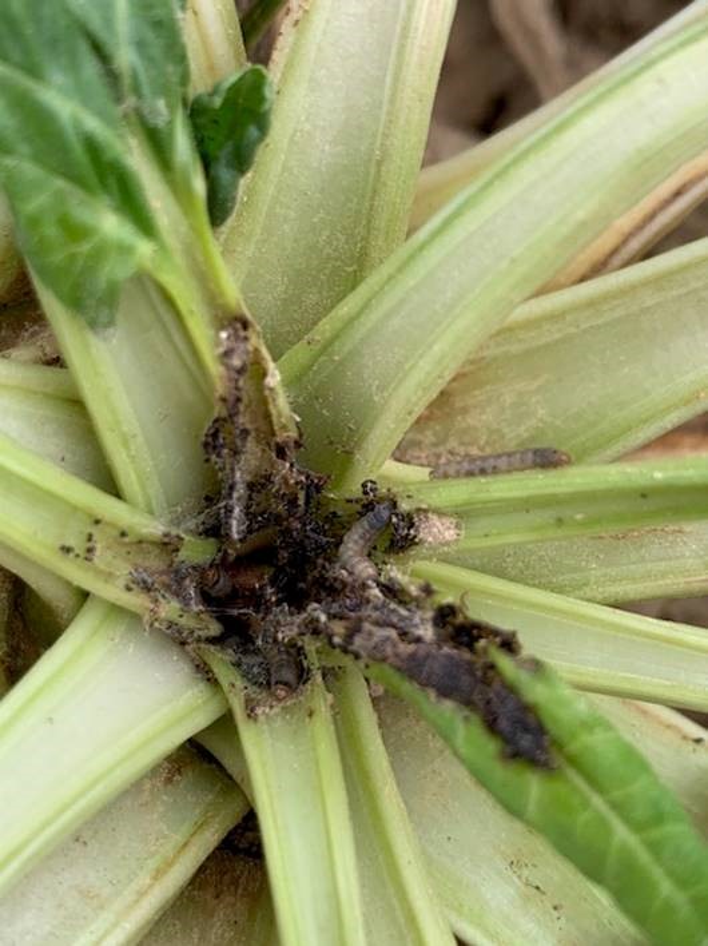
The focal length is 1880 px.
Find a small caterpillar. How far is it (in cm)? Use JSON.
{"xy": [500, 462], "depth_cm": 16.6}
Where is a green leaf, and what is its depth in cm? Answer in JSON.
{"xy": [230, 134], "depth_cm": 14.7}
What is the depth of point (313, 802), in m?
0.146
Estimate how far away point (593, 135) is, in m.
0.146
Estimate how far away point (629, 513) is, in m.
0.145
